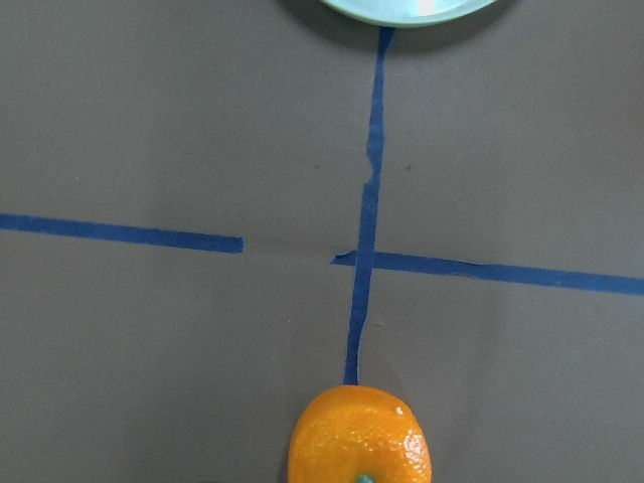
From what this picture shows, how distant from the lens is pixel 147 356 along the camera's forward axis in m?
0.277

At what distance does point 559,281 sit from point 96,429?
0.946 ft

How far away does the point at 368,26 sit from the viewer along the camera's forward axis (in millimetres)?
288

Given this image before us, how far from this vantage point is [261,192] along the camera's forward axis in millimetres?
282

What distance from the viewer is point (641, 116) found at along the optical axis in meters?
0.281

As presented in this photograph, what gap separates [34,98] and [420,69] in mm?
241

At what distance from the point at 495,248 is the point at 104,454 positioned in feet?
0.859

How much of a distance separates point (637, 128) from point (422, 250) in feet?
0.495

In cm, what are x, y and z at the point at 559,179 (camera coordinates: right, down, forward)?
(14.3, -3.6, 27.9)

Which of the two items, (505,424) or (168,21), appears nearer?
(505,424)

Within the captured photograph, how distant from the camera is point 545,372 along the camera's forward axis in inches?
10.70

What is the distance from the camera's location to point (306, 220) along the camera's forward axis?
0.919 feet

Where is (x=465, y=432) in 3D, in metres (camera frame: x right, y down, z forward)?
(0.083, 0.112, 0.270)

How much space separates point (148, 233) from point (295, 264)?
0.299 ft

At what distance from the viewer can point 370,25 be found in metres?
0.288

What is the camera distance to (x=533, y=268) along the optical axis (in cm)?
27.6

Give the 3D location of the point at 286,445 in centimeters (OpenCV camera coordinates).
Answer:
(-2.1, 12.0, 27.1)

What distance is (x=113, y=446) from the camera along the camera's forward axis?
0.895 ft

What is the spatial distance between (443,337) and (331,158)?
126mm
